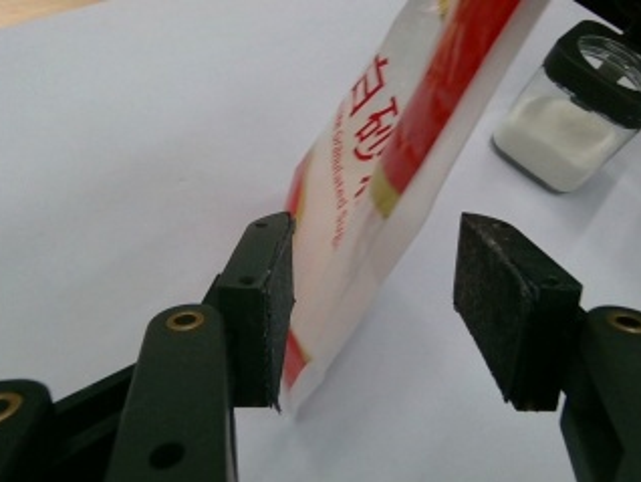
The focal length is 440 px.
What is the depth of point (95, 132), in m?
0.25
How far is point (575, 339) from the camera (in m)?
0.07
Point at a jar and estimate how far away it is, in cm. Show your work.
Pixel: (601, 87)
Opposite edges: (535, 76), (626, 140)
Span in the image = √((626 - 535)² + (140 - 76)²) = 111 px
True span ≈ 6.7 cm
Depth = focal length × true span / span in the image = 440 × 6.7 / 111 = 26.6 cm
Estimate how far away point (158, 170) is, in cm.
24.2
